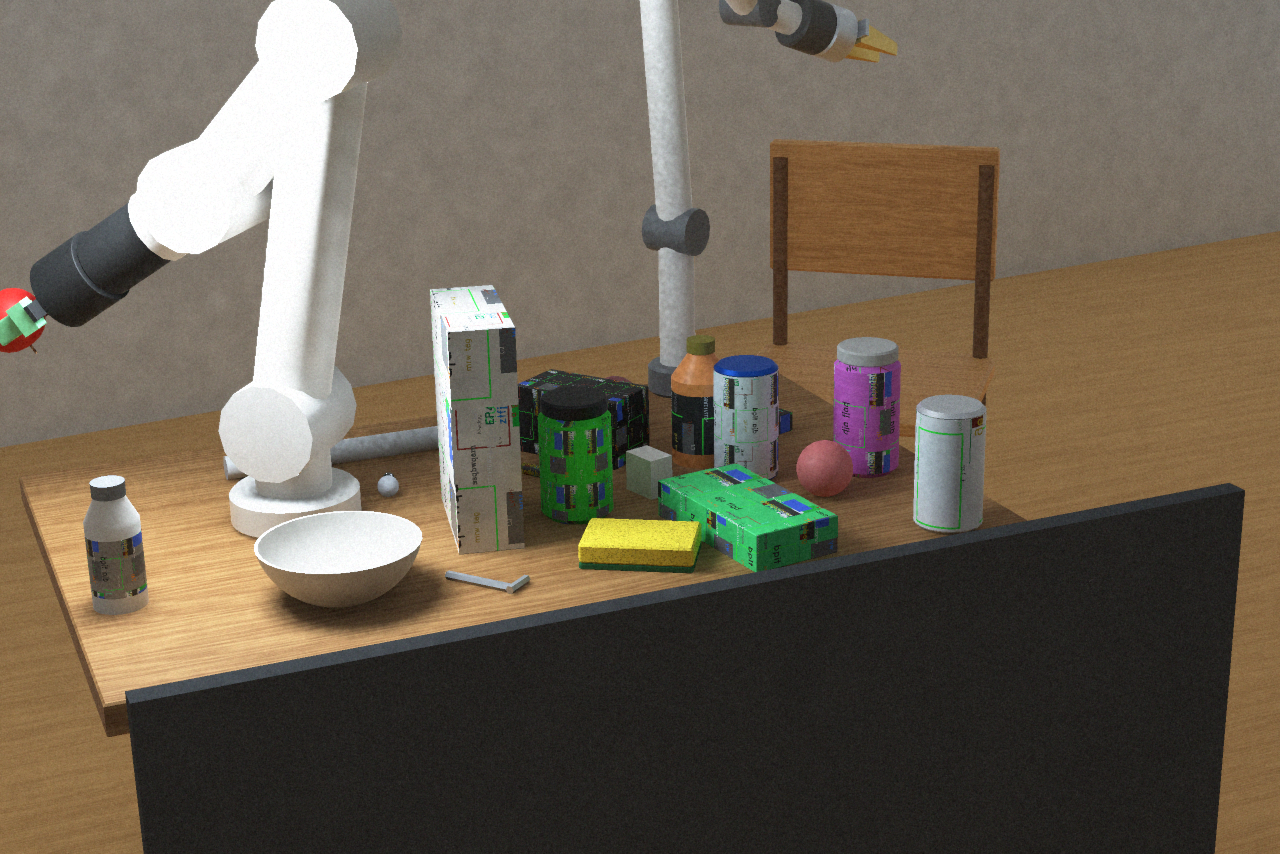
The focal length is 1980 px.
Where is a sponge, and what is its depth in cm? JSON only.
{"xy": [640, 545], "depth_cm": 181.5}
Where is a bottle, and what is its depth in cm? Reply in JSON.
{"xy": [114, 549], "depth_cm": 173.3}
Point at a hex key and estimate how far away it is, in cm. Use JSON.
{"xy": [488, 582], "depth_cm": 178.8}
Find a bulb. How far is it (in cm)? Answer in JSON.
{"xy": [388, 485], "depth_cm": 200.5}
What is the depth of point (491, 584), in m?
1.786
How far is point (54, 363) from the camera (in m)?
4.715
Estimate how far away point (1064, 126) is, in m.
5.963
